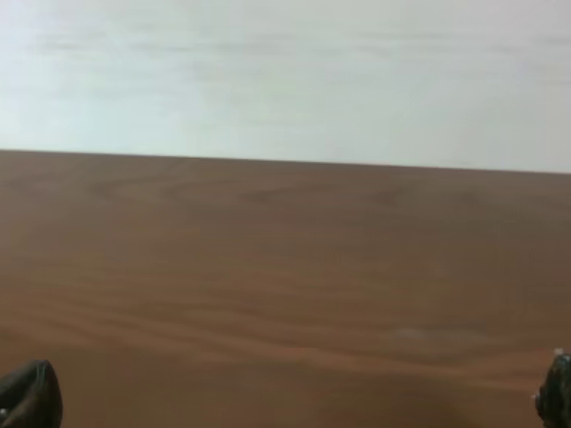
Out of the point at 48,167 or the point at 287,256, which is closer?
the point at 287,256

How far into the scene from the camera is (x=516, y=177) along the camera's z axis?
567 millimetres

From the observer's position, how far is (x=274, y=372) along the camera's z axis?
0.318 meters

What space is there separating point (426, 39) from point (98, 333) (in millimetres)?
445

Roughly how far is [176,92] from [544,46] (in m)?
0.429

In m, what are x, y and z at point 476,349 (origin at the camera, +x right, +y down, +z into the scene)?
(0.133, 0.095, 0.329)

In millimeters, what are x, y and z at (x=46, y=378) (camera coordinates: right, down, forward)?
(-45, 31, 89)

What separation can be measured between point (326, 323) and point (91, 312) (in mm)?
183

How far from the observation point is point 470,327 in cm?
34.8

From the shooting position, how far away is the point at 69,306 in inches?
15.01

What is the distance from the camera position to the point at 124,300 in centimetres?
38.7

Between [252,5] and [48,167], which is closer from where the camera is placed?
[252,5]

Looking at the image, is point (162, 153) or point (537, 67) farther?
point (162, 153)

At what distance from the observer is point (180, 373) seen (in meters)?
0.319

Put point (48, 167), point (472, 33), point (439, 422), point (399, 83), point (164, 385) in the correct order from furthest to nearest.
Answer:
point (48, 167), point (399, 83), point (472, 33), point (164, 385), point (439, 422)

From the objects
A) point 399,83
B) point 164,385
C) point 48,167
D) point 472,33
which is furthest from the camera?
point 48,167

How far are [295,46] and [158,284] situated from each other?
0.321 metres

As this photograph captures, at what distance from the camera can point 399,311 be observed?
367mm

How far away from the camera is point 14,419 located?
0.077 metres

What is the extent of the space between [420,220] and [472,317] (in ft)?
0.471

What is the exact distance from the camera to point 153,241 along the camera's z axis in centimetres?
46.2

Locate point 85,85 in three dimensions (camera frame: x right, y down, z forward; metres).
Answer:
(-0.259, -0.167, 0.633)

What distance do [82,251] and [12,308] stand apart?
3.30 inches
